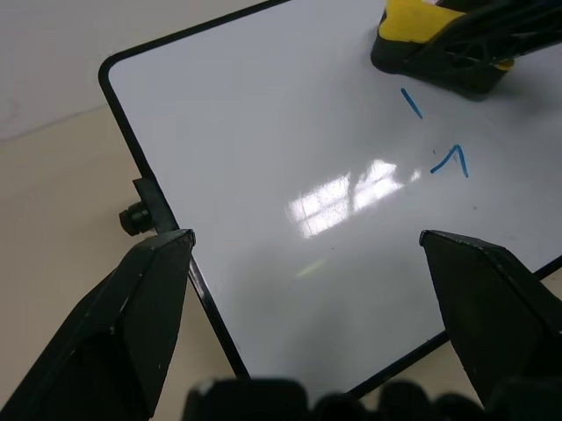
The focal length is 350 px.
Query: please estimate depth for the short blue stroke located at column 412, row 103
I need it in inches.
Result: 7.1 inches
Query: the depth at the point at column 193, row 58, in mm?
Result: 175 millimetres
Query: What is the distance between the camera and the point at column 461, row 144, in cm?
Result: 17.5 centimetres
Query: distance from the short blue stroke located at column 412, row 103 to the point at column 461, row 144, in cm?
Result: 3.3 centimetres
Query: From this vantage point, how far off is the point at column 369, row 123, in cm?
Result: 17.6 centimetres
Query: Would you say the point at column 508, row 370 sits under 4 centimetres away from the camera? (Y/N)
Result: N
